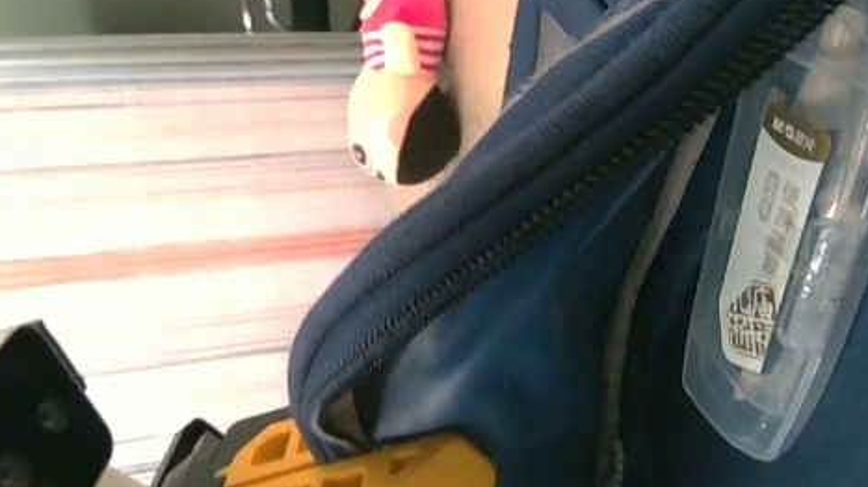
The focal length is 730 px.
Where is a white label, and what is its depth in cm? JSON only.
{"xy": [794, 145], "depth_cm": 16.9}
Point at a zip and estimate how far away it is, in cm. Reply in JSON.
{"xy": [517, 242], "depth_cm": 12.0}
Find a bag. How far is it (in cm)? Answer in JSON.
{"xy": [513, 316], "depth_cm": 14.8}
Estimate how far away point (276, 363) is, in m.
0.82
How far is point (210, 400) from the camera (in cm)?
78.9
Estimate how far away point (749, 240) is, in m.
0.19
